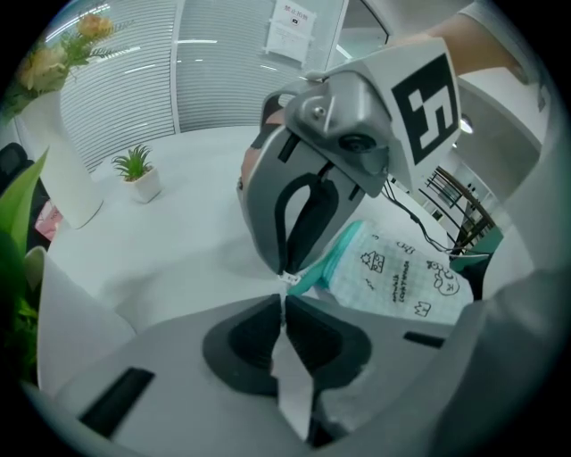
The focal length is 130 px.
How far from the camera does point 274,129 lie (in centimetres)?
7.4

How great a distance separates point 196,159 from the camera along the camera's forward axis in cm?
28.0

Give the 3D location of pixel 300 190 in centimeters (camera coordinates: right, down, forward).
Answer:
(2.8, -6.9, 24.3)

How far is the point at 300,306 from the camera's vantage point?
0.228ft

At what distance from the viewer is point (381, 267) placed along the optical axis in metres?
0.13

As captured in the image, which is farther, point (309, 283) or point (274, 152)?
point (309, 283)

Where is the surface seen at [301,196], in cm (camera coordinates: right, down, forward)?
(2.8, -5.4, 22.9)

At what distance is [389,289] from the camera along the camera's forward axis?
4.50 inches

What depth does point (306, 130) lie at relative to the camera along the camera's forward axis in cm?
7.0

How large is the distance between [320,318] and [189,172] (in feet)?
1.06

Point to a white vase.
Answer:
[67,170]

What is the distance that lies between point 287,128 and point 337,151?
1.47 inches

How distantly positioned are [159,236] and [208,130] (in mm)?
625

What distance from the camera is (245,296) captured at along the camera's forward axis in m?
0.11

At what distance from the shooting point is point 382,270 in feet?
0.43

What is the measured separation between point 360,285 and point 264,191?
4.79 inches

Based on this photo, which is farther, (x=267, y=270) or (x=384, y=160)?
(x=267, y=270)

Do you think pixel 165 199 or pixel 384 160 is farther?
pixel 165 199
